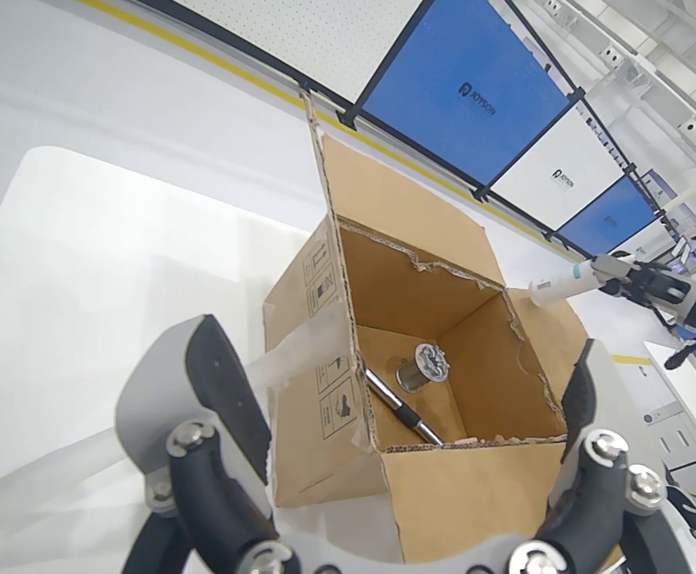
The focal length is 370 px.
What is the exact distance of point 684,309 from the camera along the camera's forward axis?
338 mm

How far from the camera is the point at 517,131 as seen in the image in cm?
279.3

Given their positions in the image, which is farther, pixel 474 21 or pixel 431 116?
pixel 431 116

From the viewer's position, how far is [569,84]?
2.53 metres

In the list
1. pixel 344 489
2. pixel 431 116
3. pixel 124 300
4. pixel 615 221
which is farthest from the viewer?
pixel 615 221

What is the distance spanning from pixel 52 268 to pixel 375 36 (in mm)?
2335

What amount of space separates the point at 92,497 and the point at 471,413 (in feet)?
1.46

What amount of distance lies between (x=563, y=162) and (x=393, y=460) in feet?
11.83

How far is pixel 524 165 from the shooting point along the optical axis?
3.06 meters

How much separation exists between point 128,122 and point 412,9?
63.74 inches

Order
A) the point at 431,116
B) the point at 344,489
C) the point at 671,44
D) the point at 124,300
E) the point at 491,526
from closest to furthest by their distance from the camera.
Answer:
1. the point at 491,526
2. the point at 344,489
3. the point at 124,300
4. the point at 431,116
5. the point at 671,44

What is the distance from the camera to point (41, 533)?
0.815 feet

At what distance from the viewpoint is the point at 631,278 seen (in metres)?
0.37

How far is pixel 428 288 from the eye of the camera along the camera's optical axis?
1.581 ft

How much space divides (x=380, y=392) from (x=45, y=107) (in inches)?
56.37

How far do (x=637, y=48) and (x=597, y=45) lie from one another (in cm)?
89.7

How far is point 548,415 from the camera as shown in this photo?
43.3 cm

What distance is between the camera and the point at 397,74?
237.6 cm

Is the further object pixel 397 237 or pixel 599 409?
pixel 397 237

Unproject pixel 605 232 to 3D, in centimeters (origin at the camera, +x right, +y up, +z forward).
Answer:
(293.8, 65.2, 388.5)

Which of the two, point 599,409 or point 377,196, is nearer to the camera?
point 599,409

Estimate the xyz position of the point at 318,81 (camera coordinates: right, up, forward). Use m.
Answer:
(-0.174, 1.223, 2.332)

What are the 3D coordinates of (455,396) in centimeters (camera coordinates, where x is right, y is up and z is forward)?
(16.7, -17.1, 54.3)
